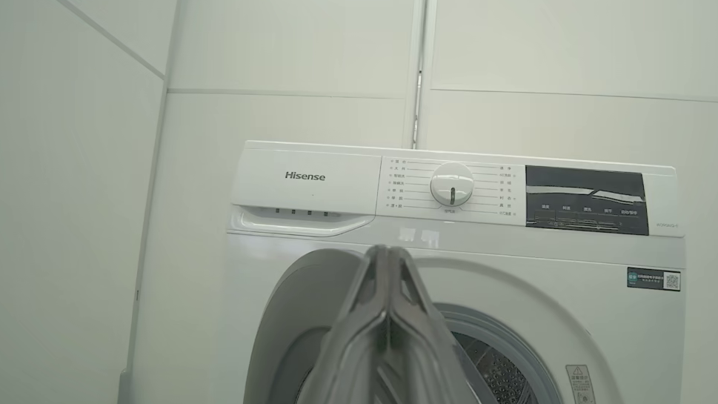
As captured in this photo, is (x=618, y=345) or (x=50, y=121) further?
(x=50, y=121)

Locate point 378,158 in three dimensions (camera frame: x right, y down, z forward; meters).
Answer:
(0.025, -0.054, 0.456)

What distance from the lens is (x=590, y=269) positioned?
40.1cm

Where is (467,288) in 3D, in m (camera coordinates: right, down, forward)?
(0.137, 0.110, 0.442)

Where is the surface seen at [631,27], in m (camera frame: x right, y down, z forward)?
(0.714, -0.463, 0.892)

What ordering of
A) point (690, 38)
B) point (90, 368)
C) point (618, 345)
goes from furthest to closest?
point (90, 368) → point (690, 38) → point (618, 345)

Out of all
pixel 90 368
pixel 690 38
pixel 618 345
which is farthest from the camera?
pixel 90 368

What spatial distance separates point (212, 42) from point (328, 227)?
0.96m

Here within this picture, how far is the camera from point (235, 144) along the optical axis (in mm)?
1137

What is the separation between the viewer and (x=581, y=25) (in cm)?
91.9

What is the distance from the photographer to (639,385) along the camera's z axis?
1.242ft

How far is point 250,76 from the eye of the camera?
3.690 ft

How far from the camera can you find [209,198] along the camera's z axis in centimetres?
115.1

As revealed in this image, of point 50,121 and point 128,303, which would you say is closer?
point 50,121

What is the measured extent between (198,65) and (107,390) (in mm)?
1038

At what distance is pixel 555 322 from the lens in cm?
41.4

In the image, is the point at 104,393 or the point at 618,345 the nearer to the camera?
the point at 618,345

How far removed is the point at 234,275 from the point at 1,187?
0.69m

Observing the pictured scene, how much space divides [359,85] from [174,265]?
78.8cm

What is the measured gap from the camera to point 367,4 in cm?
105.5

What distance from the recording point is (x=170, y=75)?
1183 millimetres

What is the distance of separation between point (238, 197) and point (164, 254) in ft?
2.77

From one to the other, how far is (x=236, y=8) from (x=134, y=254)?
817 millimetres
